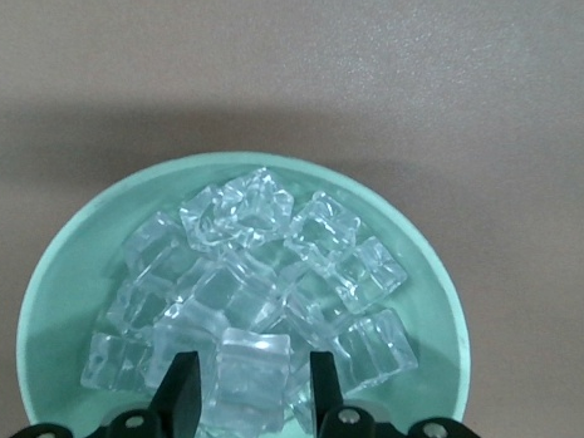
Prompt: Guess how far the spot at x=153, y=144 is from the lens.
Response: around 18.1 centimeters

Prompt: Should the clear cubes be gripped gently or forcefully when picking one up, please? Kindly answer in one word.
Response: Gently

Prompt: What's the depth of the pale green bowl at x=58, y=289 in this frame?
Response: around 15.1 centimeters

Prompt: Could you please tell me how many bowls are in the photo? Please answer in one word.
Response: One

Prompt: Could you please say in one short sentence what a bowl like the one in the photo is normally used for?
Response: It is normally used for holding food or other small items.

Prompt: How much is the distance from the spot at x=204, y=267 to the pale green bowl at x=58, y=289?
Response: around 4.6 centimeters

